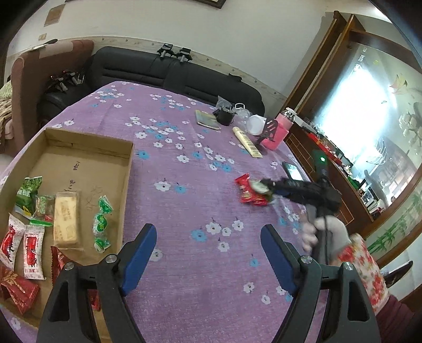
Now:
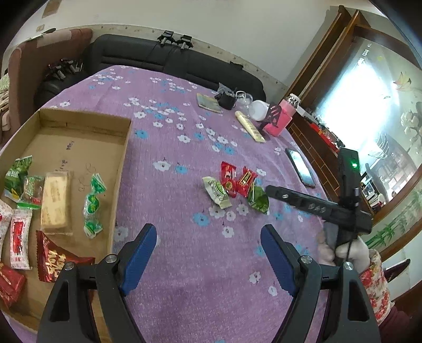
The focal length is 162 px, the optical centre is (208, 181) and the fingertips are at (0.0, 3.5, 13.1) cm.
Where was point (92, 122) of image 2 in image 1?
[96, 144]
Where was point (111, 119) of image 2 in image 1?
[114, 141]
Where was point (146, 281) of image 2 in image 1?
[149, 290]
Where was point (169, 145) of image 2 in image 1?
[169, 166]
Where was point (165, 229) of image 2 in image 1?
[166, 245]
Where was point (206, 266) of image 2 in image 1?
[203, 278]
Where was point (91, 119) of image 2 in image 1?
[95, 141]
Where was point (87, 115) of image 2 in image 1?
[91, 137]
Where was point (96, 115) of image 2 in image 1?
[100, 138]
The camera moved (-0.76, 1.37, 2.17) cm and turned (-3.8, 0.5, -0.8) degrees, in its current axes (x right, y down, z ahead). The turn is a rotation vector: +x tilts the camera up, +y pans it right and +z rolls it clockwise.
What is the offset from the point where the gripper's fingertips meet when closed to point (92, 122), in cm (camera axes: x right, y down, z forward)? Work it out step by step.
Match in image 1: (96, 144)
Lens distortion: too large to triangulate
Estimated depth ≈ 20.4 cm
Right of the camera ≈ -19.1 cm
Down from the camera ≈ -9.7 cm
Offset = (right, down, depth) - fingertips = (-19.1, -9.7, 20.4) - (0.0, 3.5, 13.1) = (-19.1, -13.2, 7.3) cm
Between the fingers? no
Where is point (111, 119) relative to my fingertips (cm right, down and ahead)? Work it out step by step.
Match in image 1: (114, 141)
Lens distortion: too large to triangulate
Estimated depth ≈ 21.2 cm
Right of the camera ≈ -15.6 cm
Down from the camera ≈ -10.1 cm
Offset = (right, down, depth) - fingertips = (-15.6, -10.1, 21.2) - (0.0, 3.5, 13.1) = (-15.6, -13.6, 8.1) cm
Between the fingers? no
